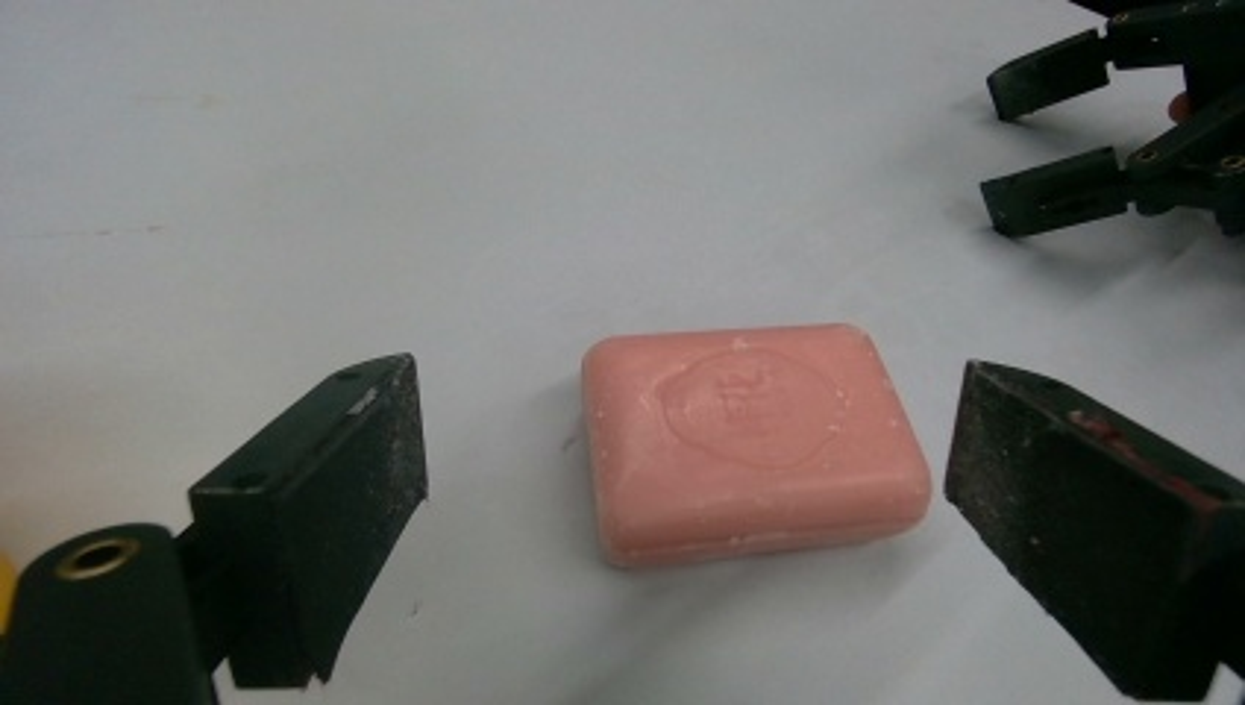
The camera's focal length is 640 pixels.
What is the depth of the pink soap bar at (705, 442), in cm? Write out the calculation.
Real size ≈ 7.3 cm
Edge pixels: (590, 456), (905, 419)
Size in pixels = √((905 − 590)² + (456 − 419)²) = 317 px
Depth = focal length × real size / size in pixels = 640 × 7.3 / 317 = 14.7 cm
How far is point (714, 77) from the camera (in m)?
0.28
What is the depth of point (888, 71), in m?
0.29
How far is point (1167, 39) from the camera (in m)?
0.23
